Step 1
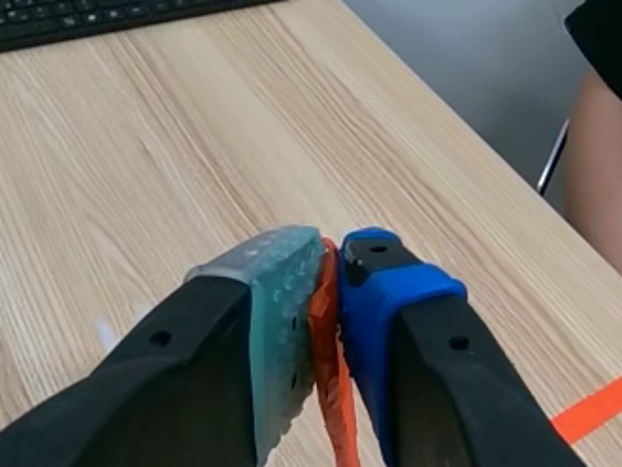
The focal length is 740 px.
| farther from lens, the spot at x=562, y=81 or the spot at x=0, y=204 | The spot at x=562, y=81. |
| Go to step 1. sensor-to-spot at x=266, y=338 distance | 11cm. |
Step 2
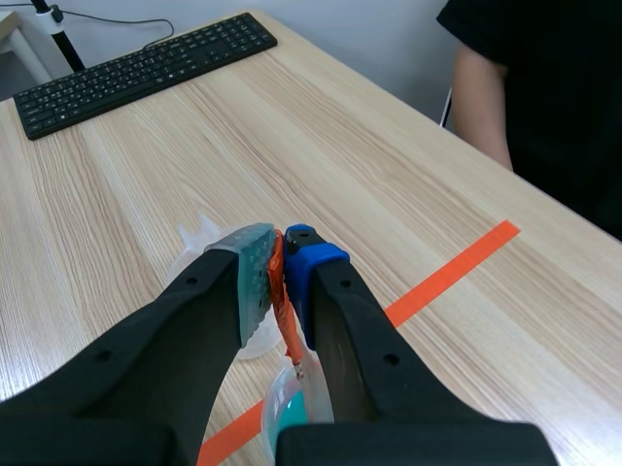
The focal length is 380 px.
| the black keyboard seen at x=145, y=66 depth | 63cm. |
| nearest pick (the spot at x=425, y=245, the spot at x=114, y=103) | The spot at x=425, y=245. |
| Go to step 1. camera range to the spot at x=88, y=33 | 69cm. |
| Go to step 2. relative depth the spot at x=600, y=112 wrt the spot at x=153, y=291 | 9cm. |
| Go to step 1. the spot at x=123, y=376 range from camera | 8cm. |
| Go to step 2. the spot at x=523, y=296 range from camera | 36cm. |
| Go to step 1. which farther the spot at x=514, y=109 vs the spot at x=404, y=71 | The spot at x=514, y=109. |
